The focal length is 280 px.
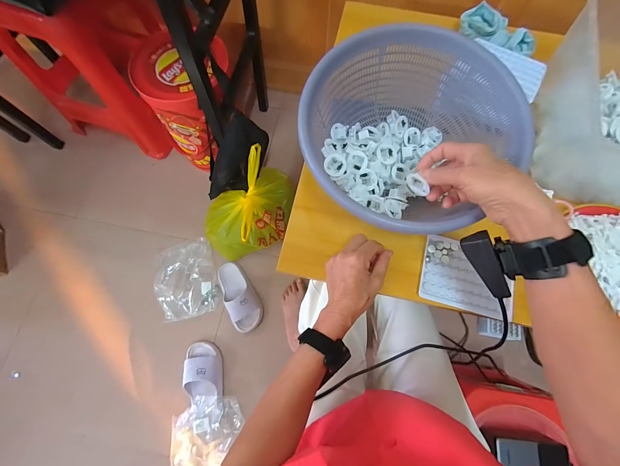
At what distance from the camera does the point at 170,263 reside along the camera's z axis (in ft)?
2.909

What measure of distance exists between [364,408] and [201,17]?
747 mm

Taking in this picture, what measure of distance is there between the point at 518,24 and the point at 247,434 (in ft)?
3.545

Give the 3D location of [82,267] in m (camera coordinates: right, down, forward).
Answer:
(-0.772, 0.119, 0.946)

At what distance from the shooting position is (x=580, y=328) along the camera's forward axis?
23.0cm

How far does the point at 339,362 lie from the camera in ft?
1.283

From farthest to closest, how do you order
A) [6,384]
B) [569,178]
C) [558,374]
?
[6,384], [569,178], [558,374]

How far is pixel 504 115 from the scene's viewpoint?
38.1 cm

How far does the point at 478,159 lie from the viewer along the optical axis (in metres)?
0.289

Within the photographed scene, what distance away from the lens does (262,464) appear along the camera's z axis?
0.275 metres

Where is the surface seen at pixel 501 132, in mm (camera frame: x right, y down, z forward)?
(270, -142, 392)

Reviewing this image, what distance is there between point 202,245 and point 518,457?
900 millimetres

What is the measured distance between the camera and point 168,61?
77.1cm

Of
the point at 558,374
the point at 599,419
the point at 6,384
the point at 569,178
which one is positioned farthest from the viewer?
the point at 6,384

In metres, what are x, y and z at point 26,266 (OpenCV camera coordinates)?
(-0.953, 0.112, 0.934)

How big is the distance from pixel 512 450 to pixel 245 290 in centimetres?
68.4

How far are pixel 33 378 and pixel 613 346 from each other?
4.143 feet

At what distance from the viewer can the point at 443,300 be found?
1.297 ft

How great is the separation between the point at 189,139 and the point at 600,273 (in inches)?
38.12

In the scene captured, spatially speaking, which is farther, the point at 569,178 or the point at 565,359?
the point at 569,178

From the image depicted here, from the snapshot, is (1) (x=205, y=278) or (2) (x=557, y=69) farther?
(1) (x=205, y=278)

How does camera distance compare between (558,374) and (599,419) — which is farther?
(558,374)

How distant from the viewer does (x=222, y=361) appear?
0.821 m
